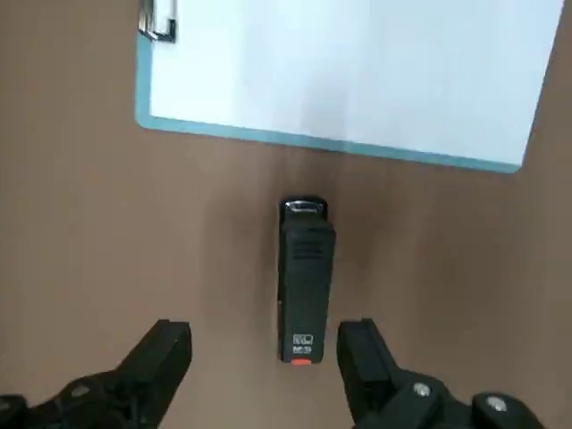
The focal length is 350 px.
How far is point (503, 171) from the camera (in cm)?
27.8
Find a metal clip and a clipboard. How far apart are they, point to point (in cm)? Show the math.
Metal clip: at (147, 30), depth ≈ 25.0 cm
Clipboard: at (433, 82), depth ≈ 26.4 cm
Offset across the image ≈ 21.7 cm
Depth offset = 26.4 − 25.0 = 1.4 cm
Straight-line distance = √(offset across the image² + depth offset²) = √(21.7² + 1.4²) = 21.7 cm
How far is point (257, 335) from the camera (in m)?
0.31
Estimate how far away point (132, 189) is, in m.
0.28
